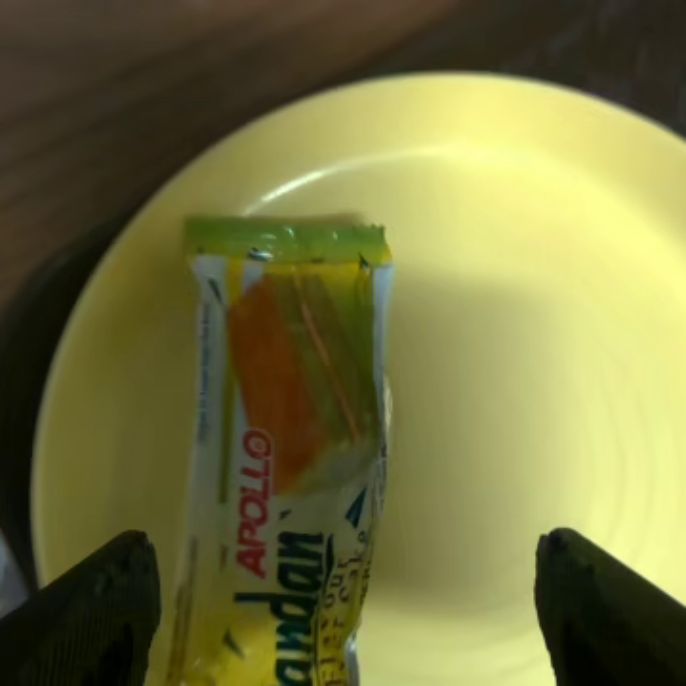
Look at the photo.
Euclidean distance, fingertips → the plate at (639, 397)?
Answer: 9.4 centimetres
